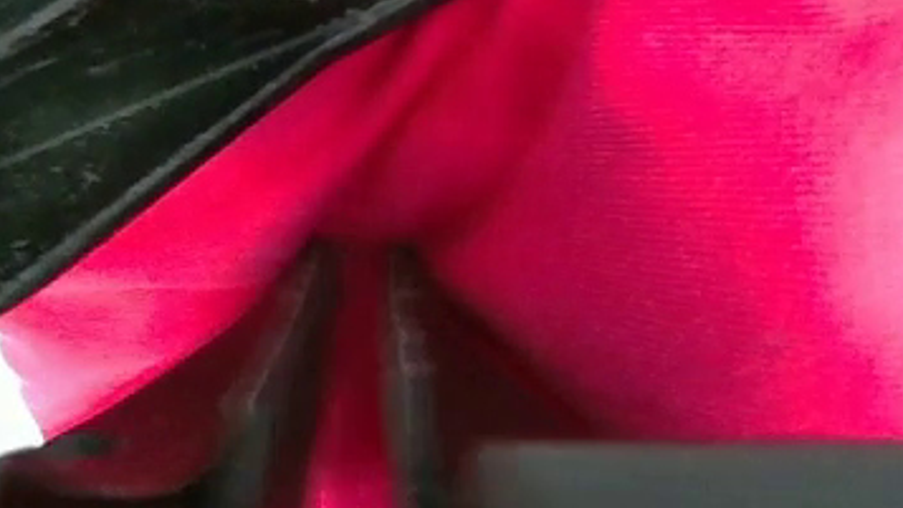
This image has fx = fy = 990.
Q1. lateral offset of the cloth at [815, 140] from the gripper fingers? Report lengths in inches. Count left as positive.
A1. -1.9

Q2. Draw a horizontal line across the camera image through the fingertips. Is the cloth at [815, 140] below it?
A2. no

